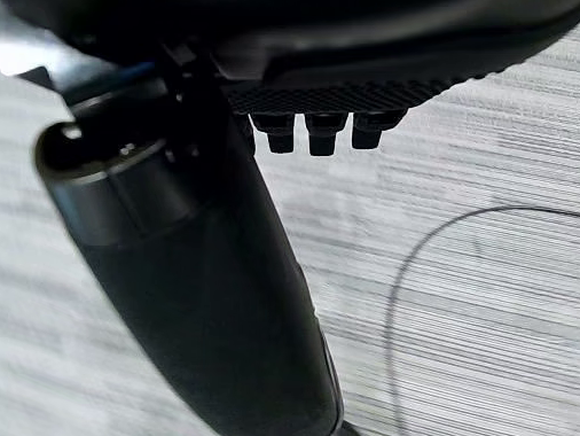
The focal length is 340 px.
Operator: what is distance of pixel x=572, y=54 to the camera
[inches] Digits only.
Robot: 26.4
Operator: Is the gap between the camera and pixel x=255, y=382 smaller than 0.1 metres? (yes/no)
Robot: Yes.
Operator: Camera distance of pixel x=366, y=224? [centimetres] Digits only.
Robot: 61.8
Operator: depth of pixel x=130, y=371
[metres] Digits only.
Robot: 0.603
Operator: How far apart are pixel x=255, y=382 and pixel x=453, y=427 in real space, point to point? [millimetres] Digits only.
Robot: 626
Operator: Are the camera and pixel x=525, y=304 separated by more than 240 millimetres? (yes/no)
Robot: Yes.
